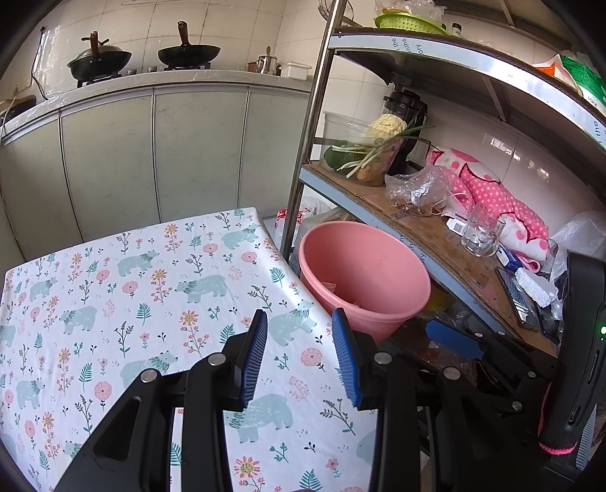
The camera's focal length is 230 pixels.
Input: Tell me the distance from the viewpoint to the surface at x=210, y=390. (in cm) Roughly is fine. Return JSON.
Output: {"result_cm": 6}
Input: Distance between the surface at x=381, y=180 and the surface at x=373, y=242 please
(in cm) Roughly is fine. Return JSON.
Output: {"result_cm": 21}
Input: Distance, the surface at x=210, y=390 to the surface at x=238, y=247? (in cm) Roughly is fine. Return JSON.
Output: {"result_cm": 29}
Input: hey which is further back, the surface at x=171, y=281 or the surface at x=426, y=199
Return JSON.
Output: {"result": "surface at x=426, y=199"}
Input: which one closer to camera, the surface at x=373, y=242 or the surface at x=315, y=326? Return JSON.
Output: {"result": "surface at x=315, y=326"}
